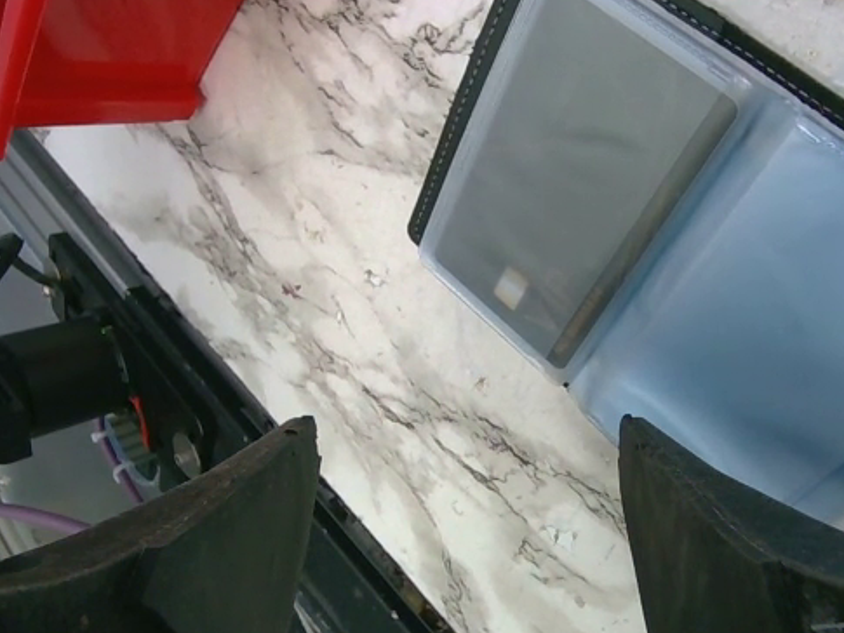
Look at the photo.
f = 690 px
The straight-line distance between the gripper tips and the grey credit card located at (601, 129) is 7.9 cm.
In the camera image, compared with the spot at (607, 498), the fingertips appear higher.
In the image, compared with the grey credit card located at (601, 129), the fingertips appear lower.
